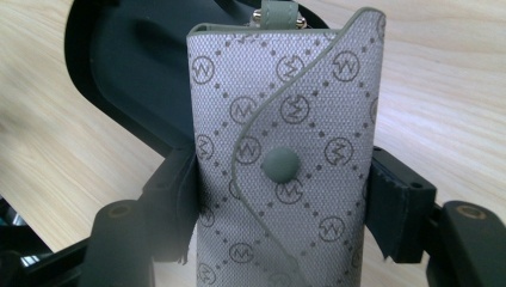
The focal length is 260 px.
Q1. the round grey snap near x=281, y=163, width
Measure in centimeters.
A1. 1.0 cm

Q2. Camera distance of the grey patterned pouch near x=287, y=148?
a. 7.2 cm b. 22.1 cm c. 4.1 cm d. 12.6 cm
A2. a. 7.2 cm

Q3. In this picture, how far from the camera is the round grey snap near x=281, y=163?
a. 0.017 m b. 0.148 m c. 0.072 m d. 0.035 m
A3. c. 0.072 m

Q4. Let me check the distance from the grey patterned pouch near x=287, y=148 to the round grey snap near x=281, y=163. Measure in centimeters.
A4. 0.4 cm

